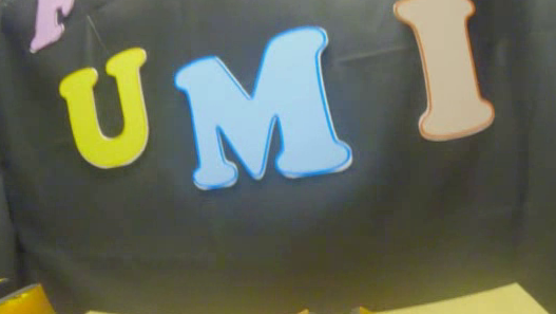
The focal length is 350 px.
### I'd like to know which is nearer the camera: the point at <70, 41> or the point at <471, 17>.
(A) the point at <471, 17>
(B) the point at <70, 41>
(A) the point at <471, 17>

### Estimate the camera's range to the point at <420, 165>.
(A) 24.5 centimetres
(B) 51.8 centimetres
(B) 51.8 centimetres

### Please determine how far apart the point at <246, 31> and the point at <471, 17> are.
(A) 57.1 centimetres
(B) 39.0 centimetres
(B) 39.0 centimetres

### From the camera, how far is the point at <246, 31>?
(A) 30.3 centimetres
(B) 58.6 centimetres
(B) 58.6 centimetres

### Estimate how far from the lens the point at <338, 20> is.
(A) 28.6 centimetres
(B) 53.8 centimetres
(B) 53.8 centimetres

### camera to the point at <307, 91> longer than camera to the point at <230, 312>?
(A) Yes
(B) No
(B) No

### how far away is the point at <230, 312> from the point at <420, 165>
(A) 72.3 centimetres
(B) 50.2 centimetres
(B) 50.2 centimetres

